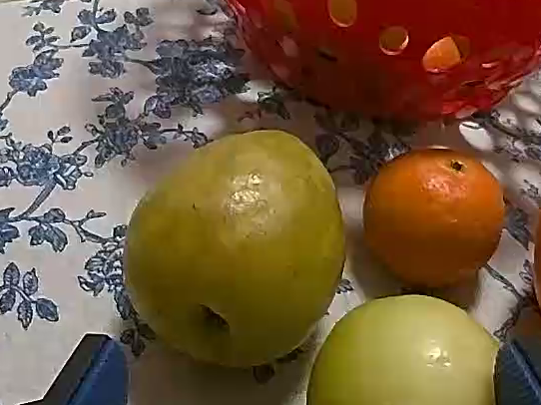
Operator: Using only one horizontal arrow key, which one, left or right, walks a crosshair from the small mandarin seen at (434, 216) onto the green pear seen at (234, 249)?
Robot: left
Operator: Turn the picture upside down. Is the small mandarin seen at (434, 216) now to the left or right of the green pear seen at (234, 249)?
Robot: left
